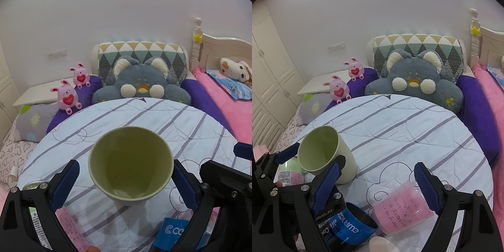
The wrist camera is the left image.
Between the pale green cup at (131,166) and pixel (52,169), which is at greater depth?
Pixel (52,169), I'd say.
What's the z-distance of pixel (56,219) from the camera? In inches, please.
It's 1.6 in away.
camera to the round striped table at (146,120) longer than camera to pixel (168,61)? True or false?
False.
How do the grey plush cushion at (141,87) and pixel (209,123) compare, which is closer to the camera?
Pretty sure it's pixel (209,123).
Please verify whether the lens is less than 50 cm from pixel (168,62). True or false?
False.
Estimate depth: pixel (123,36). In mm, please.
Around 770 mm.
